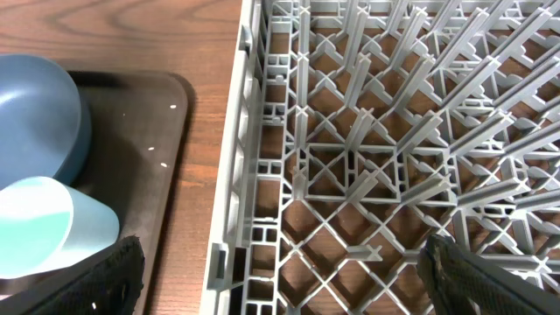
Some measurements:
Question: Figure out the distance from the fingertips to the brown tray seen at (136, 101). In centimetres, please.
Answer: Around 31.9 centimeters

